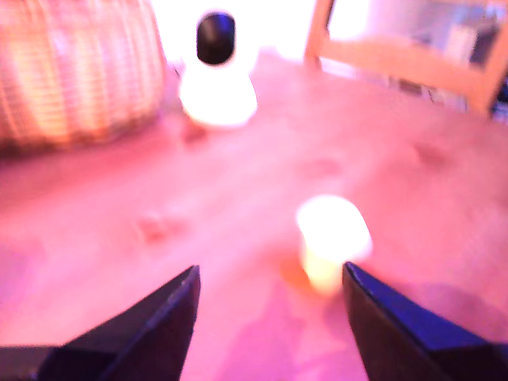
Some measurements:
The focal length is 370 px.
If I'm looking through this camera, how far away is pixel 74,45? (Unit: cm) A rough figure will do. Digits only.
30
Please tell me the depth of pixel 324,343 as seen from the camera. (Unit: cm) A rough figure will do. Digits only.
18
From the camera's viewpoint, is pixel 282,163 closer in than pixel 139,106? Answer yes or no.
yes
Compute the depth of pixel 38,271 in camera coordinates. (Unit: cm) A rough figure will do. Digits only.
20
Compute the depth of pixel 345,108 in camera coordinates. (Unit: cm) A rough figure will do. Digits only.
41
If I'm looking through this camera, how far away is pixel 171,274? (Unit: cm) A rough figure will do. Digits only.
20
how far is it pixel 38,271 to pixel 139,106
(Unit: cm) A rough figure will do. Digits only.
20
